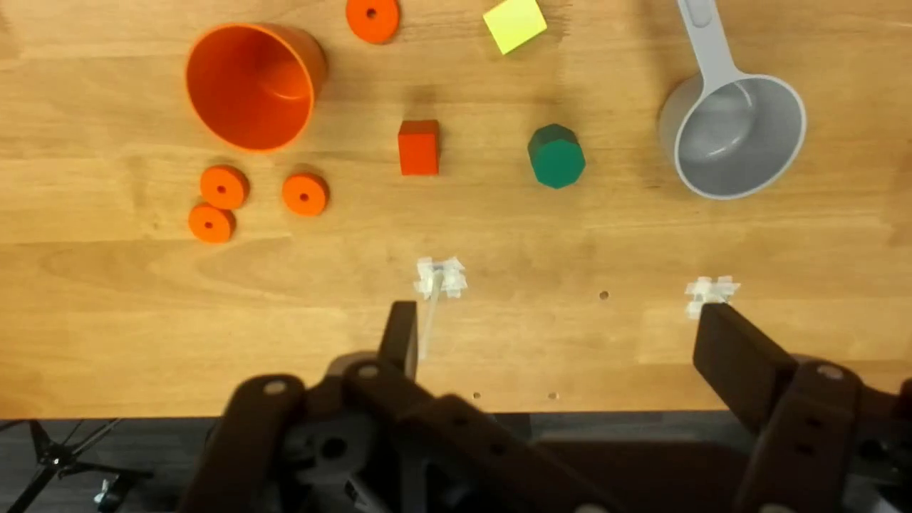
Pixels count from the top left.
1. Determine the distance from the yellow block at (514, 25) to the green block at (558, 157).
Around 10 cm.
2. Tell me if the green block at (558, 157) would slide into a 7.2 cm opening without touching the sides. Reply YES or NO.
YES.
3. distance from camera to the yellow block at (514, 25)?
Around 35 cm.
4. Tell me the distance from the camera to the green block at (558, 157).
Around 38 cm.
